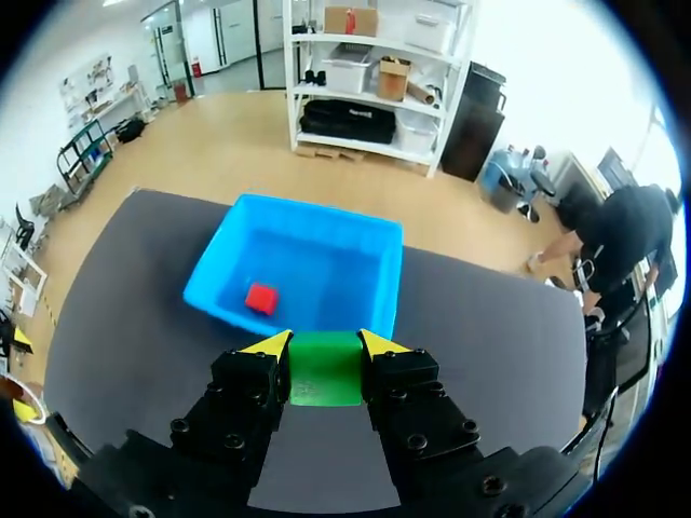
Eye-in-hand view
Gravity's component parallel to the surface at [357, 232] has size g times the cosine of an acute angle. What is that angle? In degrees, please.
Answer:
5°
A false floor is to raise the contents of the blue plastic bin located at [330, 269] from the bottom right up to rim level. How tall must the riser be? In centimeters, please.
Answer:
7.1 cm
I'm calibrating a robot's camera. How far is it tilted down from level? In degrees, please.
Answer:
58°
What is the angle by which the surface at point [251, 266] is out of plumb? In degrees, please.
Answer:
86°
